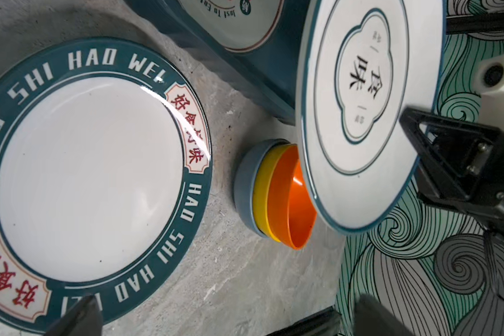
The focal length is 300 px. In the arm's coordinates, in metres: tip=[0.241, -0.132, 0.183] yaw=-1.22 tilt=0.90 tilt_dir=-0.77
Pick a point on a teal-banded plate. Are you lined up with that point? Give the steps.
Teal-banded plate: pixel (81, 179)
Where the gripper would land if lowered straight down: (34, 196)
Gap right in the image ~ 0.034 m
Gap up in the image ~ 0.003 m
Image right, in the arm's axes = (cos(yaw), sin(yaw)) = (cos(-1.22), sin(-1.22)) = (0.344, -0.939)
Image up, in the arm's axes = (-sin(yaw), cos(yaw)) = (0.939, 0.344)
Move = gap right * image right + gap up * image up = 0.034 * (0.344, -0.939) + 0.003 * (0.939, 0.344) = (0.015, -0.031) m
New position = tip + move = (0.241, -0.132) + (0.015, -0.031) = (0.256, -0.163) m
Length of the move = sqrt(0.015**2 + (-0.031)**2) = 0.034 m
Lined up (within 0.02 m)? 0.034 >= 0.02, so no
